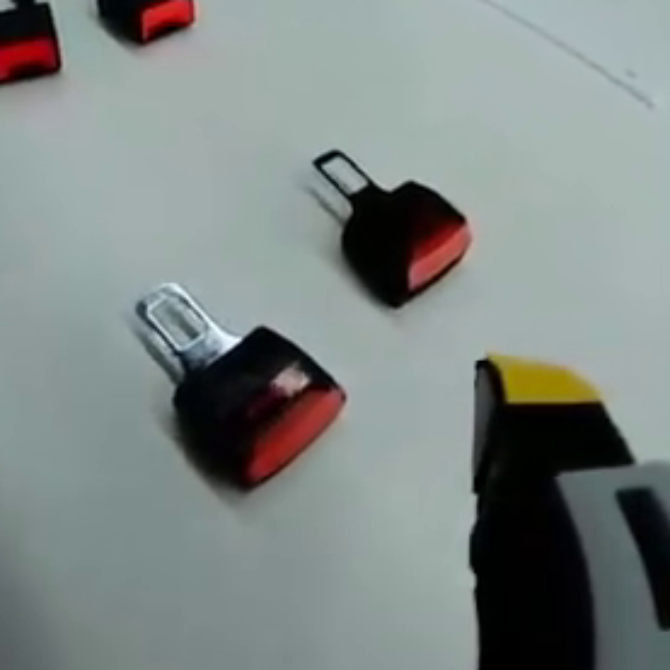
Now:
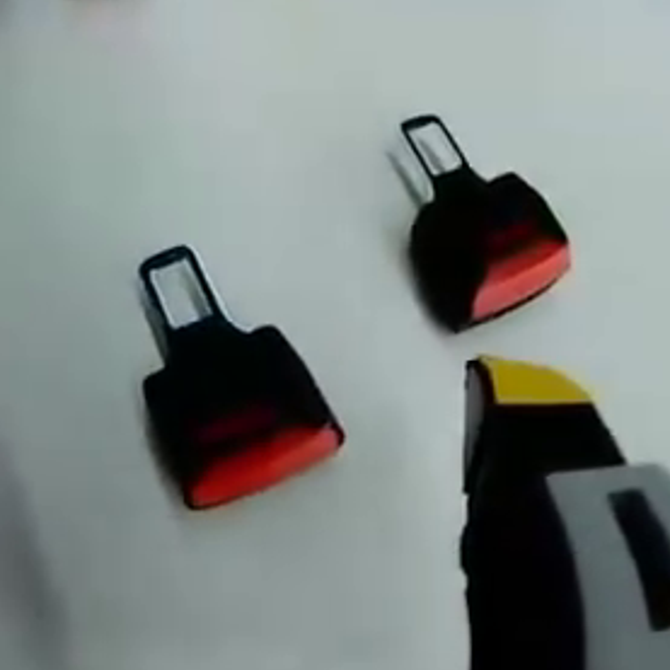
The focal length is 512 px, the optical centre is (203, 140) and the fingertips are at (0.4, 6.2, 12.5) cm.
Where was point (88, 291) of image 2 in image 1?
[84, 335]
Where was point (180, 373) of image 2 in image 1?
[199, 382]
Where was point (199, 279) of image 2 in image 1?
[188, 307]
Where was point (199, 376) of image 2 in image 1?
[218, 379]
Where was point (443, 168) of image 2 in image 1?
[354, 189]
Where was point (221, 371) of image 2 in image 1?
[236, 369]
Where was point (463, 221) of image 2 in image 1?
[381, 224]
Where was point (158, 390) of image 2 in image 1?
[184, 402]
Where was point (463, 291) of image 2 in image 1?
[397, 275]
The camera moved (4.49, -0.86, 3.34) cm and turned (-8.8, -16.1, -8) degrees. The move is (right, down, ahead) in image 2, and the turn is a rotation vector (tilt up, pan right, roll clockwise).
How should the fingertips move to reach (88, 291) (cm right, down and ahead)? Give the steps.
In image 1: (84, 335)
Lens distortion: significant, but it mostly cancels in the depth
Corrected for the turn = (84, 335) rotated by (8.8, 16.1, 8) degrees = (213, 238)
Disparity in x = 213 - 88 = 125 px
Pixels from centre = 213 - 203 = 10 px
Depth = (focal length × move right - pixels from centre × move ahead) / disparity = (512 × 4.49 - 10 × 3.34) / 125 = (2298.88 - 33.4) / 125 = 2265.48 / 125 = 18.1 cm
Right of the camera ≈ -4.3 cm
Down from the camera ≈ 5.7 cm
From the fingertips = (right, down, depth) - fingertips = (-4.3, 5.7, 18.1) - (0.4, 6.2, 12.5) = (-4.7, -0.5, 5.6) cm
If I closed now, would that point be between the fingertips? no
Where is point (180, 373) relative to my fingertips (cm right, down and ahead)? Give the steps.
In image 1: (199, 382)
Lens distortion: significant, but it mostly cancels in the depth
Corrected for the turn = (199, 382) rotated by (8.8, 16.1, 8) degrees = (314, 304)
Disparity in x = 314 - 180 = 134 px
Pixels from centre = 314 - 203 = 111 px
Depth = (focal length × move right - pixels from centre × move ahead) / disparity = (512 × 4.49 - 111 × 3.34) / 134 = (2298.88 - 370.74) / 134 = 1928.14 / 134 = 14.4 cm
Right of the camera ≈ -0.7 cm
Down from the camera ≈ 7.1 cm
From the fingertips = (right, down, depth) - fingertips = (-0.7, 7.1, 14.4) - (0.4, 6.2, 12.5) = (-1.1, 0.9, 1.9) cm
If I closed now, would that point be between the fingertips? no
